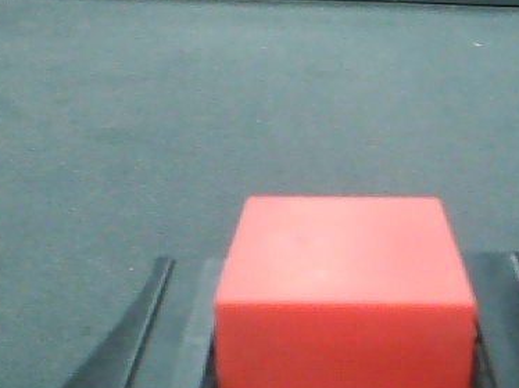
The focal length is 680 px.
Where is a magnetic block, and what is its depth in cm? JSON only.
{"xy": [344, 304], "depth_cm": 8.5}
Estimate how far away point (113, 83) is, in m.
0.725
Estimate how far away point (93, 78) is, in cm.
73.3
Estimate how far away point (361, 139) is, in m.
0.641
